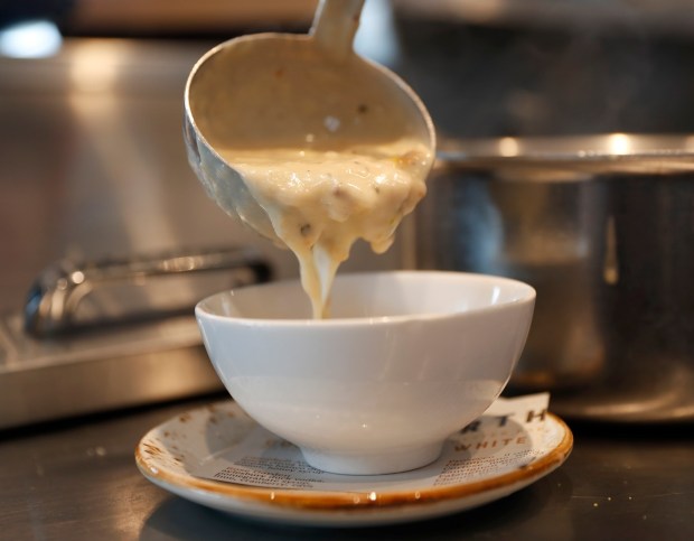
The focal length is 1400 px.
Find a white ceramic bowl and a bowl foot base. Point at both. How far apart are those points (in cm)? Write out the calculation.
White ceramic bowl: pixel (371, 362), depth ≈ 47.4 cm
Bowl foot base: pixel (373, 460), depth ≈ 50.3 cm
Difference in the image plane ≈ 3.7 cm
Depth difference = 50.3 - 47.4 = 2.9 cm
Distance = sqrt(difference in the image plane^2 + depth difference^2) = sqrt(3.7^2 + 2.9^2) = 4.7 cm
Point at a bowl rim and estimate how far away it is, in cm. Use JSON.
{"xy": [373, 320], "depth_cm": 47.0}
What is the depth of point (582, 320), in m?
0.57
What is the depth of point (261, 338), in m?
0.48
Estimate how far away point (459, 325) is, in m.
0.48
